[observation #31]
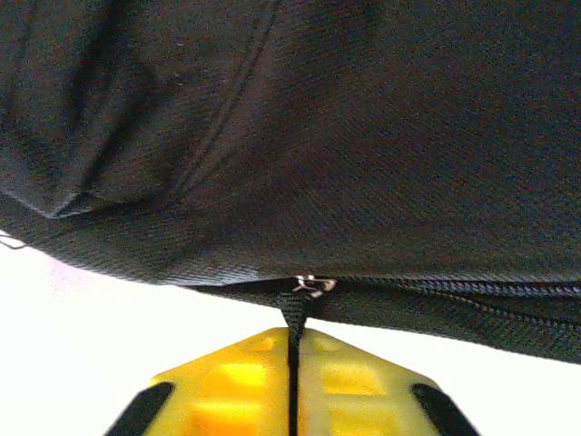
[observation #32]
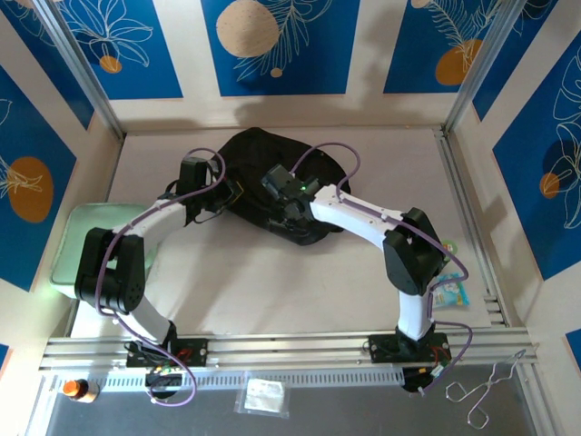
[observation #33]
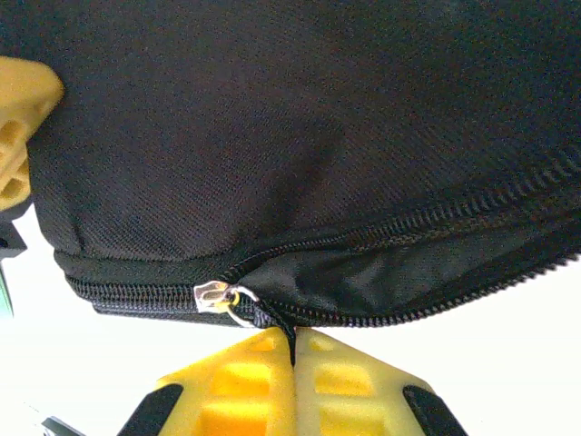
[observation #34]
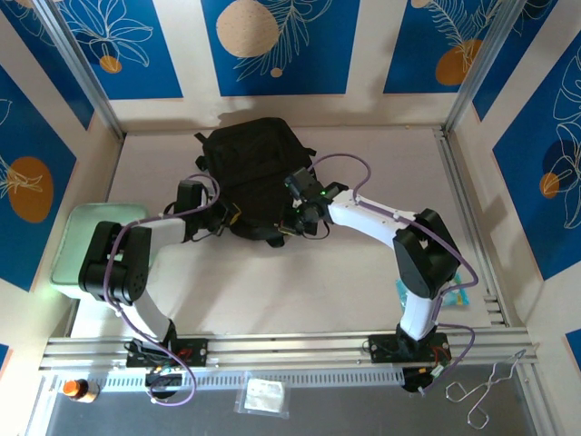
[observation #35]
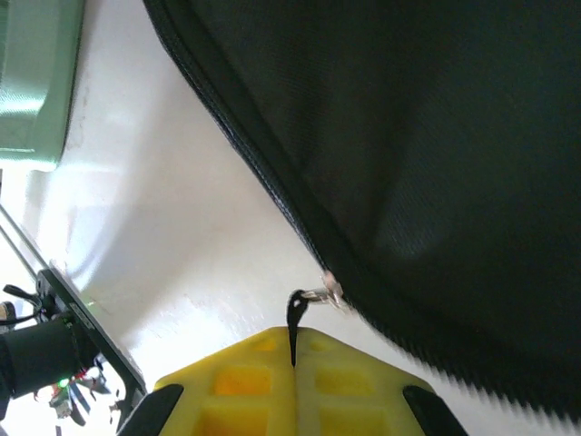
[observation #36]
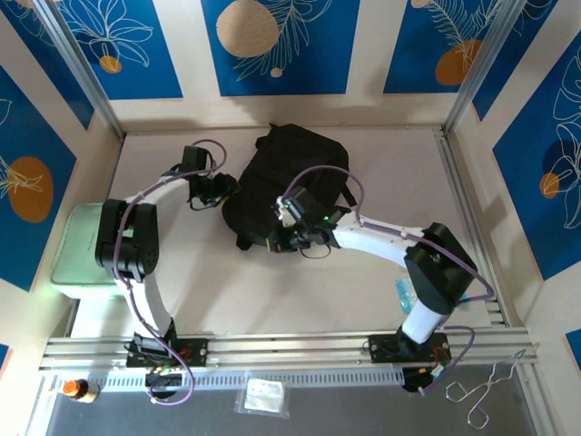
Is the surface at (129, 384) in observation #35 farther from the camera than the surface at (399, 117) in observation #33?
Yes

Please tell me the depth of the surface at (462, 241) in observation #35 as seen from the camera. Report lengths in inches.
5.7

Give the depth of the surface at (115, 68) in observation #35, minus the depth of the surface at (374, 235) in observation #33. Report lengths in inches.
7.2

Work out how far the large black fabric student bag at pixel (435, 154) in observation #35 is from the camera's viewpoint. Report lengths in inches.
5.9

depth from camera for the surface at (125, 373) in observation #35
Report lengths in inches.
12.5

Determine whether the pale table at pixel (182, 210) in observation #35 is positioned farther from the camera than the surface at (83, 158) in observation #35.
No

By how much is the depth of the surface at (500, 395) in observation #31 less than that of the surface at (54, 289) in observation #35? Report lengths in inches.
8.5

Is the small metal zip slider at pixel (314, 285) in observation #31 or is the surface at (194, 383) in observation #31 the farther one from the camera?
small metal zip slider at pixel (314, 285) in observation #31

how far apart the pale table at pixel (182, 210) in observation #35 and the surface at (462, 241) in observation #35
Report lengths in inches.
7.3

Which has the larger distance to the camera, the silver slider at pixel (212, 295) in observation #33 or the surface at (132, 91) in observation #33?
surface at (132, 91) in observation #33

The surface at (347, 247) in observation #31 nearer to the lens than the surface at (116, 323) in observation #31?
Yes

